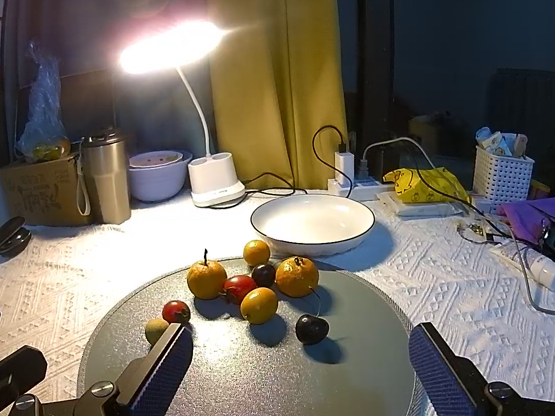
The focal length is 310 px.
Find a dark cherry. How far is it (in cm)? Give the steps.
Pixel: (311, 329)
Edges: (295, 330), (329, 330)
Size in the image = 329 - 295 = 34 px
Actual size: about 2.9 cm
Distance = focal length * actual size / size in the image = 310 * 2.9 / 34 = 26.4 cm
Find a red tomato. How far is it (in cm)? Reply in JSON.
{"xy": [176, 312], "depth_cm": 26.2}
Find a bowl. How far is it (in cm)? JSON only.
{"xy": [313, 224], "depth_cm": 47.0}
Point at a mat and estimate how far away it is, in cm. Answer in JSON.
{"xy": [255, 414], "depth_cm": 19.6}
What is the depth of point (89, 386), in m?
0.20
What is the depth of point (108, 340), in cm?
24.8
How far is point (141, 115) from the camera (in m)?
0.59
